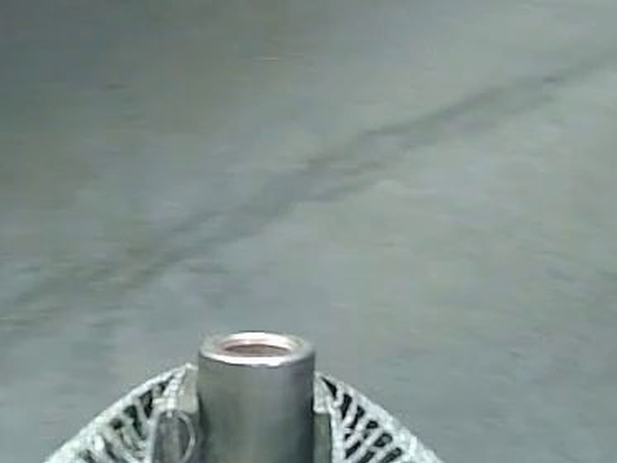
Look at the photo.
The metal sleeve near 253,460 and the surface at 90,291: which one is nearer to the camera?
Closer: the metal sleeve near 253,460
Which is closer to where the photo was taken from, the surface at 93,5 or the surface at 545,425?
The surface at 545,425 sits closer.
Is it the case that the surface at 498,435 lies farther from the camera than the surface at 455,91? Reply YES or NO.
NO.
What is the true 3D distance from the surface at 545,425 to the surface at 90,291, in cm?
Estimated: 13.4 cm.
How far is the surface at 455,91 from the metal sleeve near 253,460, in cm?
That's roughly 18.9 cm.
